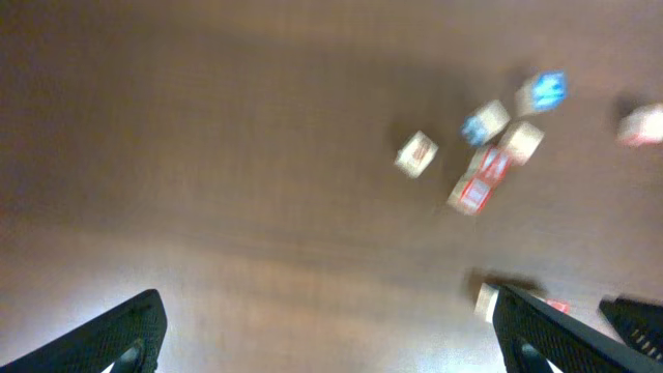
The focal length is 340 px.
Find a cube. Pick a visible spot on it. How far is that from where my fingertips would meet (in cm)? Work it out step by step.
Where the fingertips would meet: at (328, 306), depth ≈ 9.5 cm
Cube: at (418, 151), depth ≈ 38.9 cm
Forward = object depth − fingertip depth = 38.9 − 9.5 = 29.4 cm
Right of the fingertips ≈ 10.0 cm
Down from the fingertips ≈ -7.5 cm
Straight-line distance = √(forward² + right² + down²) = √(29.4² + 10.0² + (-7.5)²) = 31.9 cm
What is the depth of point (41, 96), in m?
0.405
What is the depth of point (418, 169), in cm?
38.9
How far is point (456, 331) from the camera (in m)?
0.419
